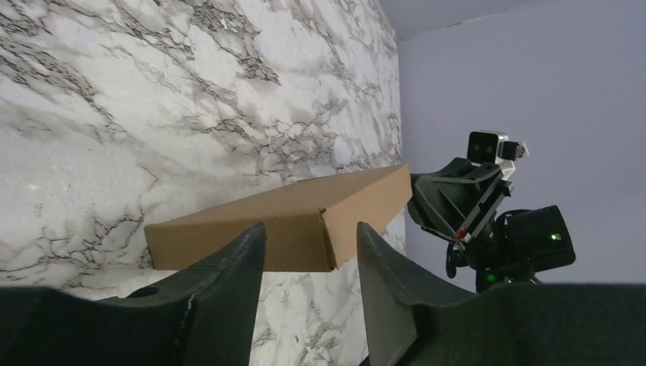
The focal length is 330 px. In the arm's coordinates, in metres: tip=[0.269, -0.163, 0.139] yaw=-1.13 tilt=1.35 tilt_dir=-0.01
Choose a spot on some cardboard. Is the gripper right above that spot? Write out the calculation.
Cardboard: pixel (310, 211)
Where the gripper would land: (132, 235)
Gap right in the picture ≈ 0.009 m
Gap up in the picture ≈ 0.009 m
Picture right, in the arm's axes = (cos(yaw), sin(yaw)) = (cos(-1.13), sin(-1.13)) = (0.427, -0.904)
Picture up, in the arm's axes = (-sin(yaw), cos(yaw)) = (0.904, 0.427)
Move = gap right * picture right + gap up * picture up = 0.009 * (0.427, -0.904) + 0.009 * (0.904, 0.427) = (0.012, -0.004) m
New position = tip + move = (0.269, -0.163) + (0.012, -0.004) = (0.281, -0.167) m
Distance to move = sqrt(0.012^2 + (-0.004)^2) = 0.013 m
Lined up (within 0.02 m)? 0.013 < 0.02, so yes
